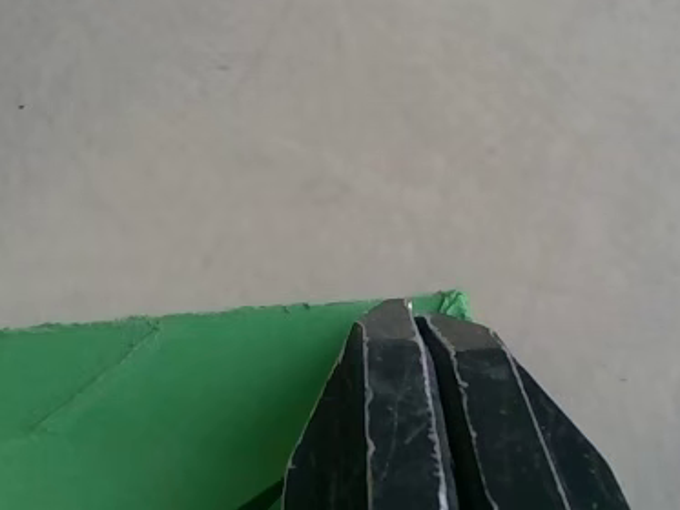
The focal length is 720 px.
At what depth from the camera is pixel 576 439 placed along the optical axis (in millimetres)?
68

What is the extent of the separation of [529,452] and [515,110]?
0.079m

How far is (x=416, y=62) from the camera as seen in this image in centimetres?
13.5

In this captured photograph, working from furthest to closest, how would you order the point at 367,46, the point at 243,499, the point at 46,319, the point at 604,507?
the point at 367,46 > the point at 46,319 > the point at 243,499 > the point at 604,507

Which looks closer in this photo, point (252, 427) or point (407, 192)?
point (252, 427)

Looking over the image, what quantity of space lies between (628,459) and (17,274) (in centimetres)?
9.9

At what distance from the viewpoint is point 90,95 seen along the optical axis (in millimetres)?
138

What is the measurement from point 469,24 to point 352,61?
0.081 feet

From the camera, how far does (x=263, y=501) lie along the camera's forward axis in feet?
0.303

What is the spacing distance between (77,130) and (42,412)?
5.6 cm

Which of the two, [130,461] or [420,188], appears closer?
[130,461]

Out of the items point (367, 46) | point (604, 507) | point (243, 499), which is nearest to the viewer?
point (604, 507)

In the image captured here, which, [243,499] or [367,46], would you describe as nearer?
[243,499]

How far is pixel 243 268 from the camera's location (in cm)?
11.7

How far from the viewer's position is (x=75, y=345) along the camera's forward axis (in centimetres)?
10.9

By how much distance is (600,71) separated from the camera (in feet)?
0.428

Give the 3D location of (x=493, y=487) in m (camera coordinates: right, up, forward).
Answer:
(0.013, -0.020, 0.060)

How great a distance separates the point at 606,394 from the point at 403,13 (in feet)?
0.275

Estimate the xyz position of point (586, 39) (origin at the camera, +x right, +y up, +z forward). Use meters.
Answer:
(0.048, 0.042, 0.135)

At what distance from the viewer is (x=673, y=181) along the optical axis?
118 mm

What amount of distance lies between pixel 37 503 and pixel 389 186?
0.071 meters

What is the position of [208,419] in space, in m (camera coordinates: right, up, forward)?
(-0.018, -0.023, 0.100)

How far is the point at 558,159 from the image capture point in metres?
0.122
